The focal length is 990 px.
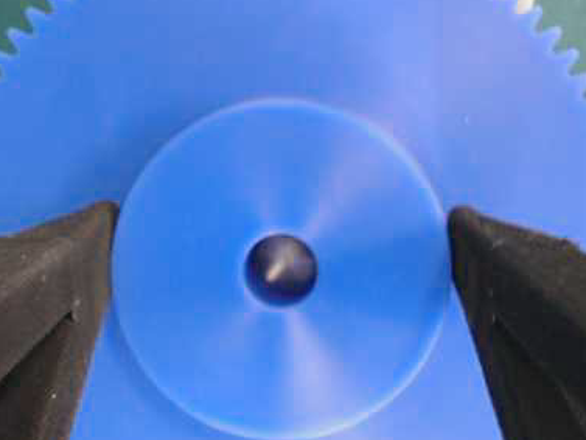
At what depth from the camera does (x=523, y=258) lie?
0.127 m

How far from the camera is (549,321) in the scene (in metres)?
0.114

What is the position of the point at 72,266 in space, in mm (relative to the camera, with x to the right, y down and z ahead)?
(-31, 6, 139)

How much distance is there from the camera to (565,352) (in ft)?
0.351

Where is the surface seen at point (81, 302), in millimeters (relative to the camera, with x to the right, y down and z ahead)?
(-30, 12, 144)

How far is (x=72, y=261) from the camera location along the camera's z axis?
13.9 cm

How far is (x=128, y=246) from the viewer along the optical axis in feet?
0.479

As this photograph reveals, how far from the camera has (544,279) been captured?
4.70 inches

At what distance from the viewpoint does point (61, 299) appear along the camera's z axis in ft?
0.446

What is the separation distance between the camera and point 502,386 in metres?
0.139

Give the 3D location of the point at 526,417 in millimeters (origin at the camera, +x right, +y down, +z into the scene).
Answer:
(31, 26, 132)

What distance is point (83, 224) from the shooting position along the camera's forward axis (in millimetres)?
145
